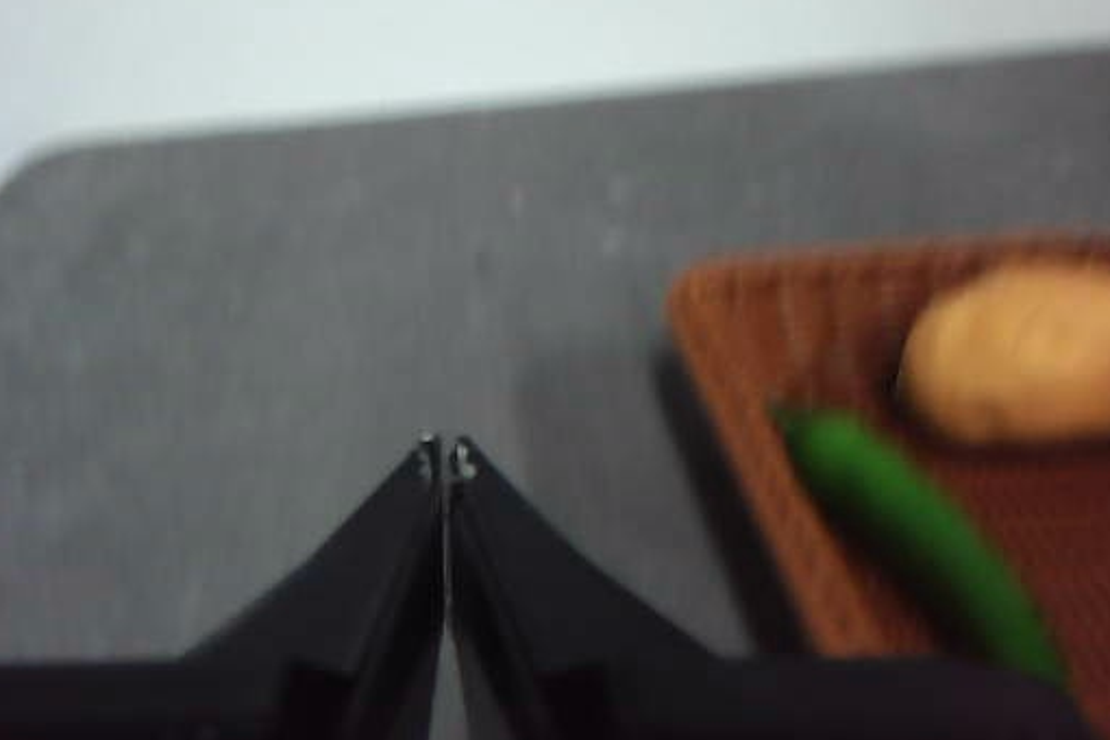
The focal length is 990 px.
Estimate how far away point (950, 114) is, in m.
0.683
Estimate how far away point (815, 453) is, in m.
0.332
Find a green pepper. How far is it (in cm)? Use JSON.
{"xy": [880, 499], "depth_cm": 30.8}
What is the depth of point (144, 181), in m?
0.710
